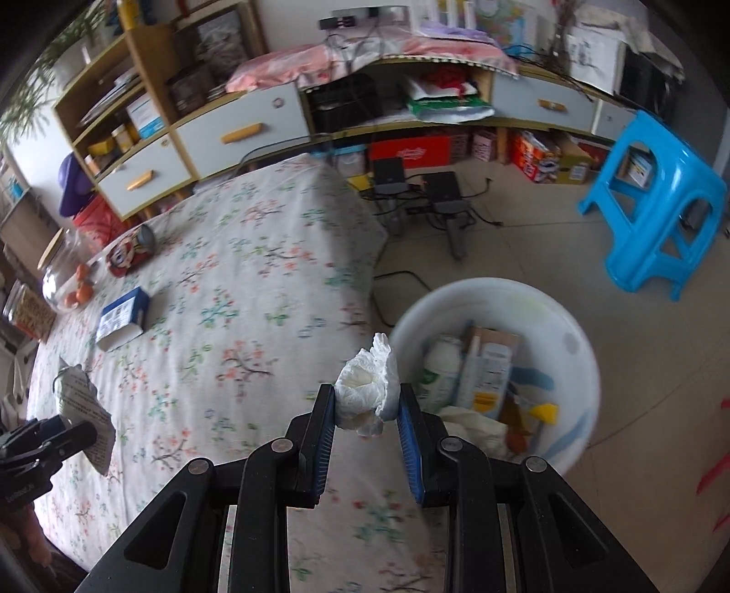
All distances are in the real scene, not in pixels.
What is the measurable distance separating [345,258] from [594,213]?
960mm

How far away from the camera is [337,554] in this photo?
133 millimetres

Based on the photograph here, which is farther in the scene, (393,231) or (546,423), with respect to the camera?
(393,231)

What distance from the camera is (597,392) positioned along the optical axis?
16.6cm

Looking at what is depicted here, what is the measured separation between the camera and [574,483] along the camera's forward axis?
357mm

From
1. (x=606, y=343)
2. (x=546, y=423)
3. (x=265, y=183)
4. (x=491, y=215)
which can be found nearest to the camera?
(x=546, y=423)

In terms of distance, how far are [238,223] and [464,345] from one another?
30.2 centimetres

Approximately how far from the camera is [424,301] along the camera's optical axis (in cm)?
23.7

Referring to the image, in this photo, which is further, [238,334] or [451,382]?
[451,382]

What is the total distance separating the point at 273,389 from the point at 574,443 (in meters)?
0.237

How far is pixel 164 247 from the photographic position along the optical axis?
0.324 meters

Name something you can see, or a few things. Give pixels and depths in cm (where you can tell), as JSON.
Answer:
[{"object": "white trash bin", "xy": [580, 338], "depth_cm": 19.2}, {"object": "blue plastic stool", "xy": [657, 215]}]

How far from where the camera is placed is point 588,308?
528 mm

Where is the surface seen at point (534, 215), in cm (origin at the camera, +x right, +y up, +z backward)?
(50.6, 31.5, -69.3)

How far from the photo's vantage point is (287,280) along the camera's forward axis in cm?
25.0

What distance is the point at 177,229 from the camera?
0.337 metres

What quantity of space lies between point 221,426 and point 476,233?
70.5 centimetres

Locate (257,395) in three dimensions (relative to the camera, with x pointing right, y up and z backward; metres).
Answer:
(-0.084, -0.057, -0.199)
